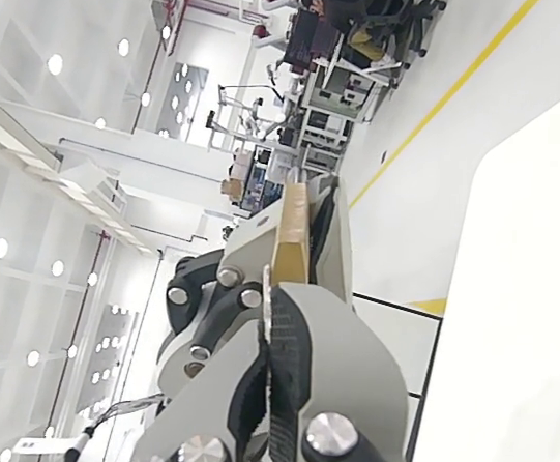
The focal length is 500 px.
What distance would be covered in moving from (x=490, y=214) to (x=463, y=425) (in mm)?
218

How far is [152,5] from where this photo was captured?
6.591 meters

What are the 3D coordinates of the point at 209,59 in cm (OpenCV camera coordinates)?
(-82.5, -220.3, 668.3)

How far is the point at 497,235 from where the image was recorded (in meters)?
0.505

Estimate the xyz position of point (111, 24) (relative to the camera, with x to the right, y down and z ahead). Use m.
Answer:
(-1.869, -2.379, 5.933)

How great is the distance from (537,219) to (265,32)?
6.546m

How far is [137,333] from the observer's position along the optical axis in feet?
21.039

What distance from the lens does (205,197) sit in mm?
5622

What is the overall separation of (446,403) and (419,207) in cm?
293.0

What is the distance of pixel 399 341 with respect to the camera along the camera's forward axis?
2.151m

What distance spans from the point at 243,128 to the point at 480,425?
6301 millimetres

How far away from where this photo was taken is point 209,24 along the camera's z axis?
22.175 feet

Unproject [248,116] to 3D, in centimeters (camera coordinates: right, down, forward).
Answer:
(-30.6, -144.3, 645.6)

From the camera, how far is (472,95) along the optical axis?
9.787 feet

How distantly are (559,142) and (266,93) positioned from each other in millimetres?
6323

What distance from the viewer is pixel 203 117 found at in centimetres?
658.5

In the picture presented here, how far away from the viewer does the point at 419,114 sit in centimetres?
394.7

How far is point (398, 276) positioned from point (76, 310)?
4.629m
